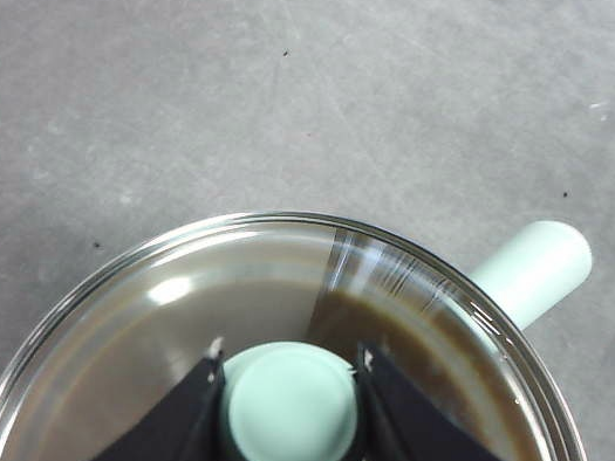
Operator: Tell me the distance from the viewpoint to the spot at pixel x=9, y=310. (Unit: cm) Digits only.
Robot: 30.7
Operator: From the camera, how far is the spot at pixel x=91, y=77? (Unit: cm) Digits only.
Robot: 40.9
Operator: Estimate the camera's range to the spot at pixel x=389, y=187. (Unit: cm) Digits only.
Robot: 37.7
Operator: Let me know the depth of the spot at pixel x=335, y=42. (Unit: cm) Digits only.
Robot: 45.2
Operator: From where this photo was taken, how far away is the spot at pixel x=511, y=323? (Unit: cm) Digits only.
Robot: 16.0
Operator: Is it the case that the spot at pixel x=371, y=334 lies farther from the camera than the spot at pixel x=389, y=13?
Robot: Nope
